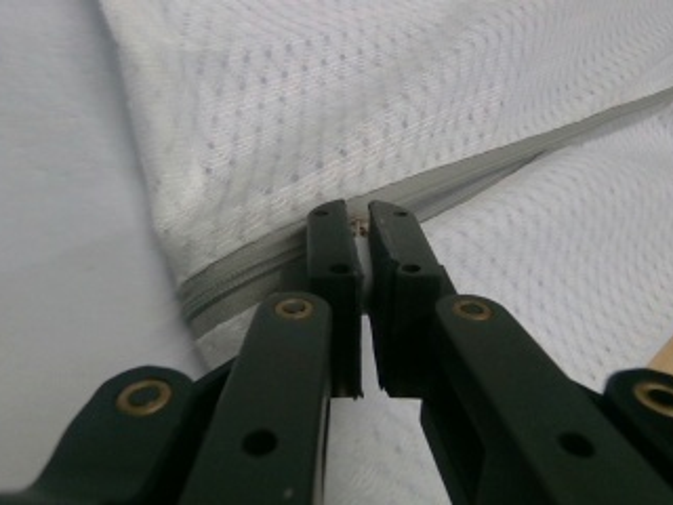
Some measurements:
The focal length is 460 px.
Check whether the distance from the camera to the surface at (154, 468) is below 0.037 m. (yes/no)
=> No
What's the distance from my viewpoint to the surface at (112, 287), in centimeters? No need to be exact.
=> That's 11 cm.
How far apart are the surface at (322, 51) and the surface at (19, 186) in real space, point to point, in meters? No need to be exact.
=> Around 0.09 m.
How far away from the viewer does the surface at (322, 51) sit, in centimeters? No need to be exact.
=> 14 cm or so.
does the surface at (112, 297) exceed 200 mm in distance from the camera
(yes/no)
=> No
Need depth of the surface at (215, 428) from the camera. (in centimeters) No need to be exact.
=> I'd estimate 5 cm.
